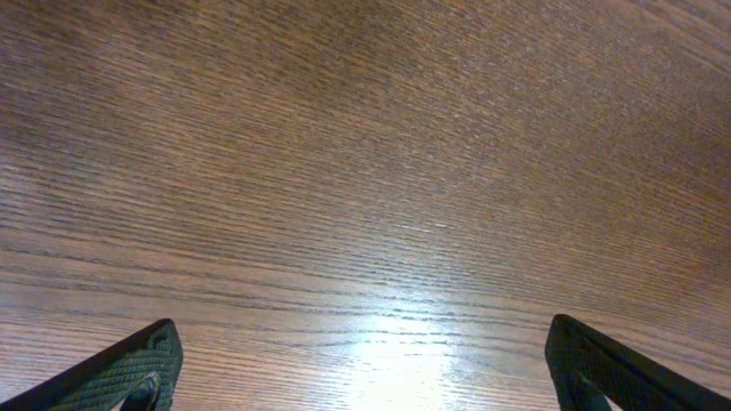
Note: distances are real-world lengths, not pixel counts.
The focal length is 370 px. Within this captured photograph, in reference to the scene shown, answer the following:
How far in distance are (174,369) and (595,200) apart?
179 mm

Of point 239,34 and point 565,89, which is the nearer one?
point 239,34

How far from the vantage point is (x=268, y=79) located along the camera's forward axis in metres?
0.125

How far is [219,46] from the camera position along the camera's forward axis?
0.119 metres

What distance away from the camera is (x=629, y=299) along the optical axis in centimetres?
19.5

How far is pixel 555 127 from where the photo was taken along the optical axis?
155 mm

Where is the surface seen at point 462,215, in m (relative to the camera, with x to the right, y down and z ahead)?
(0.040, 0.004, 0.157)

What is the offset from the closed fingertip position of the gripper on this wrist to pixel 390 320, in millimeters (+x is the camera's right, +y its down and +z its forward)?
(11, 17, 69)

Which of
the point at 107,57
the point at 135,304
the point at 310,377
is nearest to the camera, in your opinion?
the point at 107,57

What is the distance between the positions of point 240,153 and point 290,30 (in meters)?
0.045

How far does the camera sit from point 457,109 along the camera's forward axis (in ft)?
0.468

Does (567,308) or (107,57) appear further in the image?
(567,308)

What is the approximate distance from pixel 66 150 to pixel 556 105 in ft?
0.588

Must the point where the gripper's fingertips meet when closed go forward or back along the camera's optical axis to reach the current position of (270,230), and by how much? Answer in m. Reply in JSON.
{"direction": "forward", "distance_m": 0.045}

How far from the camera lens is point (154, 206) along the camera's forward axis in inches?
5.04

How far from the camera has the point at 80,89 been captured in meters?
0.113

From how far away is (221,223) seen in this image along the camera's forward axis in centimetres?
13.5

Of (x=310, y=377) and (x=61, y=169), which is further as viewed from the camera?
(x=310, y=377)

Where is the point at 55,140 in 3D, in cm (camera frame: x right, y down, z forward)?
(-9.8, -2.1, 11.6)

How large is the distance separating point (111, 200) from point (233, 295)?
0.177 ft

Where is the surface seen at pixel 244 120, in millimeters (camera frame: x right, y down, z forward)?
(-42, -29, 127)

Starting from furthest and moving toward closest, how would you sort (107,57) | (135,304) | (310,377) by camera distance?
1. (310,377)
2. (135,304)
3. (107,57)

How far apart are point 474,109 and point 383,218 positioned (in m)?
0.056

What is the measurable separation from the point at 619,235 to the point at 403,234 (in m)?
0.112

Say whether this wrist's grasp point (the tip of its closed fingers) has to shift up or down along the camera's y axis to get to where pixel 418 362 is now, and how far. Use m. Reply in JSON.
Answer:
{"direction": "down", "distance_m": 0.040}

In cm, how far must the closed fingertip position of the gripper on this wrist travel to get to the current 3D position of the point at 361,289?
6.1

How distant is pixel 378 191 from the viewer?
0.476 feet
